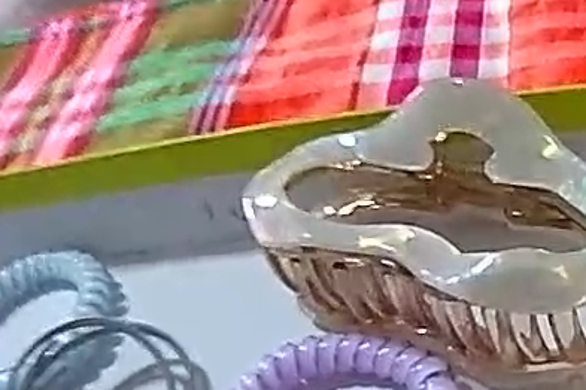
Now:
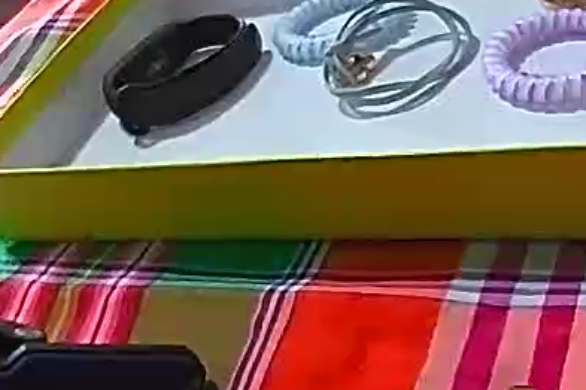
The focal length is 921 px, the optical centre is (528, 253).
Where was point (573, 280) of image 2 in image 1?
out of view
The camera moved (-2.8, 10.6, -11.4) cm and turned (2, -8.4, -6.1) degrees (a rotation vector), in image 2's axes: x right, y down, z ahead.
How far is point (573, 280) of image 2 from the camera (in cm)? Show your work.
In image 1: out of view, so can't triangulate
Depth by eye ≈ 23.5 cm
